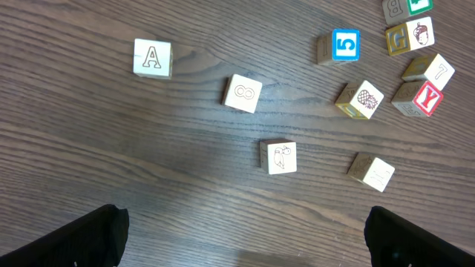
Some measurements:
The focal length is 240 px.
### How far is the blue-edged cube @ (338, 44) laterally from where the fingertips are? Answer in millimeters. Number only. Use signs: + is right.
100

### How far is the white cube @ (277, 149) laterally from where the fingertips are? Answer in millimeters. Number only. Use signs: + is right.
39

### How much more must the gripper move forward for its fingers to be level with the white cube @ (277, 149)? Answer in millimeters. Number only.
136

### The blue-edged cube @ (338, 44) — how far ahead of the fingertips along the approach axis? Answer in millimeters. Number only.
182

### From the camera's perspective on the wrist, up or down to point at the blue-edged cube @ (338, 44)?
up

